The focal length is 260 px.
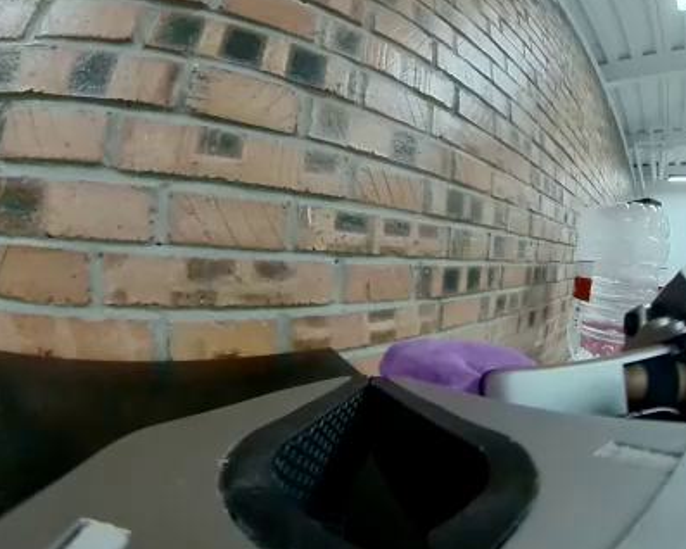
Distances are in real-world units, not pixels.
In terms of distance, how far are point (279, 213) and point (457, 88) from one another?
0.36m

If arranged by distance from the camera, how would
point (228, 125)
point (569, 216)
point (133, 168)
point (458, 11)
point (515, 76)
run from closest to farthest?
point (133, 168) → point (228, 125) → point (458, 11) → point (515, 76) → point (569, 216)

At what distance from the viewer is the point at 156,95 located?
17.7 cm

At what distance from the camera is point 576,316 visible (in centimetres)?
52.6

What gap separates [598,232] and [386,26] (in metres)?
0.67

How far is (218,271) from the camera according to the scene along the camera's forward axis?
0.24 metres

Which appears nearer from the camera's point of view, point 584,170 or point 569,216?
point 569,216

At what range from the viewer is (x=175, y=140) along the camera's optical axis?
0.20m

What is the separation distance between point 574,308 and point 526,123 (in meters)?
0.49

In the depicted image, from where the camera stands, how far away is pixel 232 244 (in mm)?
240

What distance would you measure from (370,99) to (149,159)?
0.25 m

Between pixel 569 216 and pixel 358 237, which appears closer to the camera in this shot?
pixel 358 237

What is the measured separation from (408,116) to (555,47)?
958 millimetres

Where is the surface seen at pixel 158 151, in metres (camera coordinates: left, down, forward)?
(0.167, -0.105, 0.191)

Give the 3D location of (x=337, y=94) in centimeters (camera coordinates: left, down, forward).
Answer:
(0.8, -20.6, 25.6)

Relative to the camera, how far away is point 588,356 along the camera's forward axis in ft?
1.59

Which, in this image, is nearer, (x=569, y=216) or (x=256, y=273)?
(x=256, y=273)

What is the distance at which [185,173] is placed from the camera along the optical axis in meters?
0.21

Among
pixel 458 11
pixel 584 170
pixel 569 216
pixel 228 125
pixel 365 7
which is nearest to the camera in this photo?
pixel 228 125

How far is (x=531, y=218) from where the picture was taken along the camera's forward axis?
523mm

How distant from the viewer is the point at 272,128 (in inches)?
9.18

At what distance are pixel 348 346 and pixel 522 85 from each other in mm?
704

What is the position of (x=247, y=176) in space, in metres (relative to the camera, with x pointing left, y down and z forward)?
(0.093, -0.092, 0.233)
